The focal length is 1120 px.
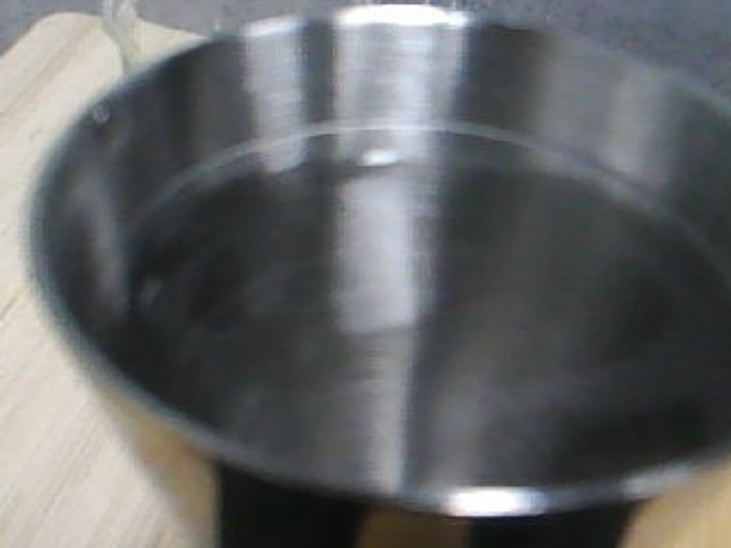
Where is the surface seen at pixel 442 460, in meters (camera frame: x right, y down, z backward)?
(0.007, 0.018, -0.105)

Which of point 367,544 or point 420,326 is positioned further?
point 420,326

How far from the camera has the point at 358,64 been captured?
9.4cm

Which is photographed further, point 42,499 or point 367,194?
point 42,499

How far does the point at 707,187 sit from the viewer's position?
8.6cm

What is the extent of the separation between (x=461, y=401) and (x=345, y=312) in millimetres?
14

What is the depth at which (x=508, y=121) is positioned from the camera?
9.6cm

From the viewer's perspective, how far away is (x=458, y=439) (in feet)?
0.343

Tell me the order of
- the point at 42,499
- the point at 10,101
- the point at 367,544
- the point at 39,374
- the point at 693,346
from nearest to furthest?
the point at 367,544, the point at 693,346, the point at 42,499, the point at 39,374, the point at 10,101

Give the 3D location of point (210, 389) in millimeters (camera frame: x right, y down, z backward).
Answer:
(-13, 10, -97)

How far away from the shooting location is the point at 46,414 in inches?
8.21

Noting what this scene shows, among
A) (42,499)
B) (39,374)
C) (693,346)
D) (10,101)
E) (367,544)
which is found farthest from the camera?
(10,101)

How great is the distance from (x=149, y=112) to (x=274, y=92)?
1.2 cm

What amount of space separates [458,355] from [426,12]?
0.102ft

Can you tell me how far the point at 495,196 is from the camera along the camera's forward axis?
9.8cm

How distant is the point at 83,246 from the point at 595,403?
0.151ft

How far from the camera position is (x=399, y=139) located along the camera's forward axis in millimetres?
97

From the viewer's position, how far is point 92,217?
0.079 m

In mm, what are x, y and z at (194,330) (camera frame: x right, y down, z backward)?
(-14, 5, -93)

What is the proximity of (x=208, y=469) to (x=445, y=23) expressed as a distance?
49mm

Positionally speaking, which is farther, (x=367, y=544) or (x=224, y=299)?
(x=224, y=299)

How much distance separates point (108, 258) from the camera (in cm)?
8.1
